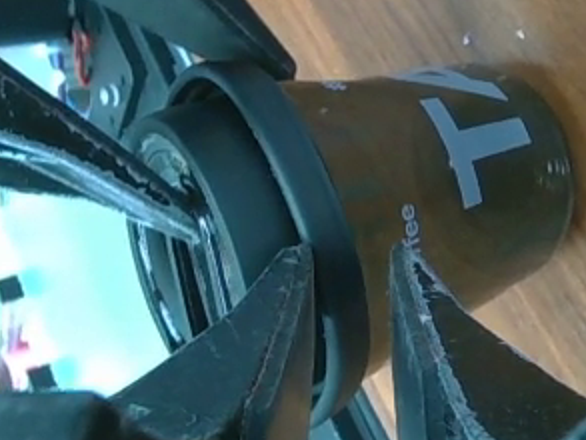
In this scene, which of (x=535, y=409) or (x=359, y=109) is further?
(x=359, y=109)

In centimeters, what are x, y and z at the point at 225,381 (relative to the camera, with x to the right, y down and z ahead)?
(-0.7, 1.7, 8.7)

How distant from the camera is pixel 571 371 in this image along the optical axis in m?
0.234

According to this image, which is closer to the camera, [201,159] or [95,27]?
[201,159]

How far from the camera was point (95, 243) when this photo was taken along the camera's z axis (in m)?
0.609

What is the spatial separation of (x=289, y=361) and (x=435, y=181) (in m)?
0.086

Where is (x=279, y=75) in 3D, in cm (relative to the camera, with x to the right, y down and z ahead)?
(-0.3, -3.4, 18.2)

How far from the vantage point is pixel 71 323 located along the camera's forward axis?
0.743 metres

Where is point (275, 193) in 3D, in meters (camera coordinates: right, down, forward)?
(-0.003, -0.005, 0.153)

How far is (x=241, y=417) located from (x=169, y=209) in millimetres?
98

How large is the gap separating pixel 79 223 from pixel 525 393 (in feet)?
1.917

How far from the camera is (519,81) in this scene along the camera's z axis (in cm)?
21.3

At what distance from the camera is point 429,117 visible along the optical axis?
6.90 inches

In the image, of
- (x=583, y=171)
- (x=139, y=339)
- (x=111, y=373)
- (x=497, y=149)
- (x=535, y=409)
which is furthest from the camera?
(x=111, y=373)

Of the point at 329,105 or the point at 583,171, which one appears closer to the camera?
the point at 329,105

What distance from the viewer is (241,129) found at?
0.160 metres

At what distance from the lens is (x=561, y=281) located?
22.8 centimetres

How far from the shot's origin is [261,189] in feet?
0.501

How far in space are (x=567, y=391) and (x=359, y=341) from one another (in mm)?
76

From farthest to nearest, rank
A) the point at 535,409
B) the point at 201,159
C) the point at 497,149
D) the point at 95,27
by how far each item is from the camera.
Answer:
1. the point at 95,27
2. the point at 497,149
3. the point at 201,159
4. the point at 535,409

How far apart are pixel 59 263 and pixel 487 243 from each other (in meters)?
0.600

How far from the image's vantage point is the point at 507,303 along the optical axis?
25.0cm
